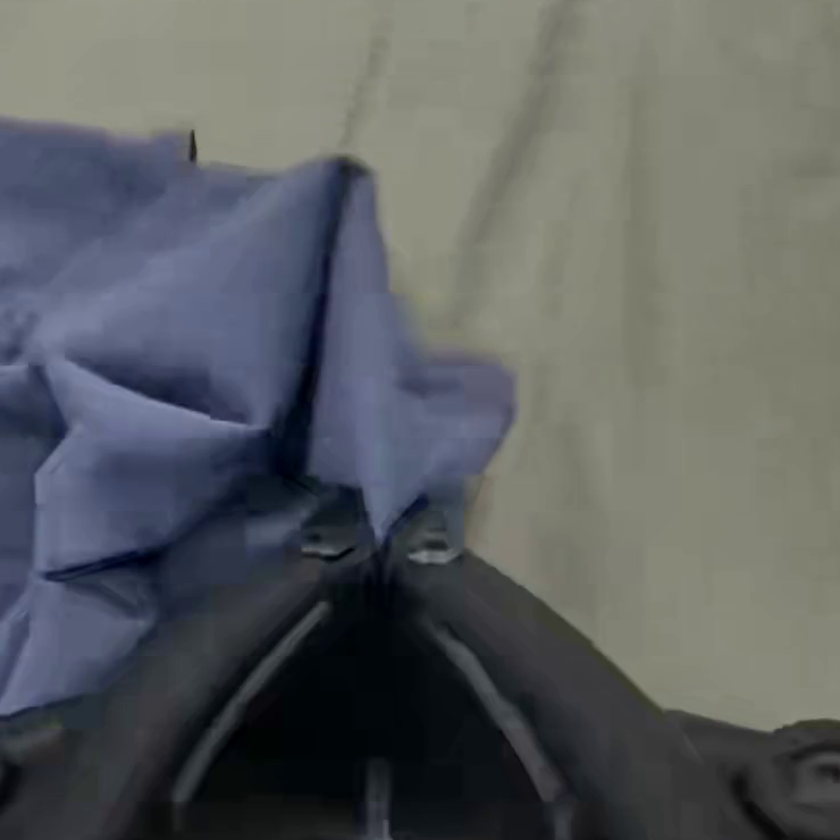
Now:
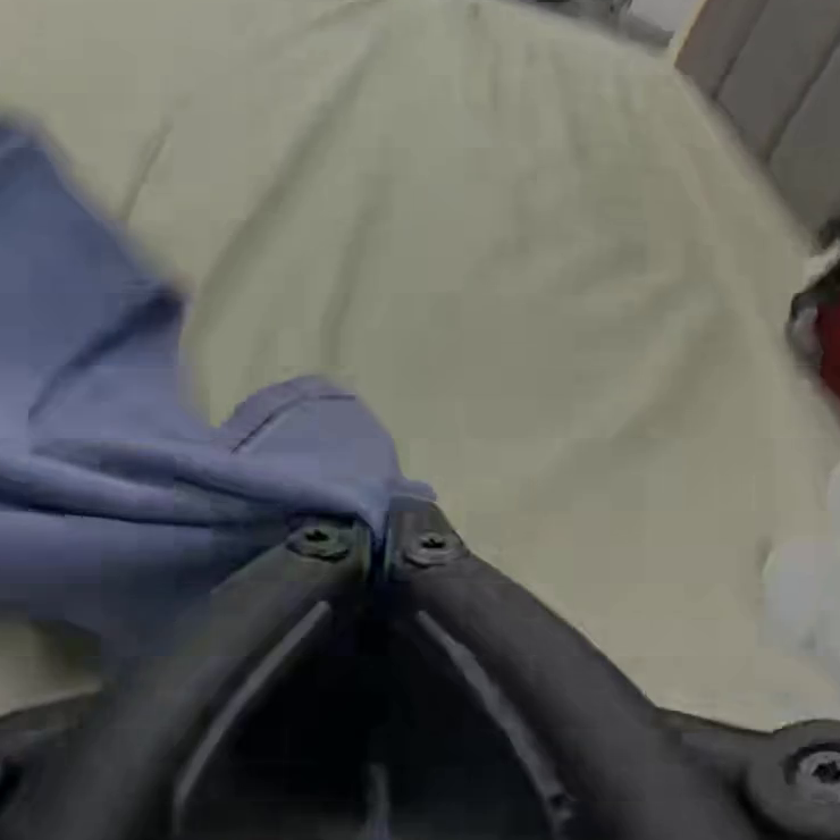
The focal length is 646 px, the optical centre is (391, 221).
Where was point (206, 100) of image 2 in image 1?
[408, 28]
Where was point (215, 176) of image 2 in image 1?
[441, 111]
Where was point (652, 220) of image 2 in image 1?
out of view
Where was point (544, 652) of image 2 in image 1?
on the gripper
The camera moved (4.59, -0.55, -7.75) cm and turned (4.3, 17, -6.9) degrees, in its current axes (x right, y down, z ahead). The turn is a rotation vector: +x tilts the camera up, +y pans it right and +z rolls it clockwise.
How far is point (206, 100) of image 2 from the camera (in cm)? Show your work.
Same point in image 1: (408, 28)
Lens distortion: small
Without the rotation = (408, 28) rotated by (-4.3, -17, 6.9) degrees = (235, 67)
Disparity in y = 67 - 100 = -33 px
Pixels from centre = 67 - 221 = -154 px
Depth = (focal length * move down - pixels from centre * move ahead) / disparity = (646 * (-0.55) - (-154) * (-7.75)) / (-33) = (-355.3 - 1193.5) / (-33) = -1548.8 / (-33) = 46.9 cm
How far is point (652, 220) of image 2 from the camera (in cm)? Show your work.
Same point in image 1: out of view, so can't triangulate
Estimated depth: about 53.0 cm
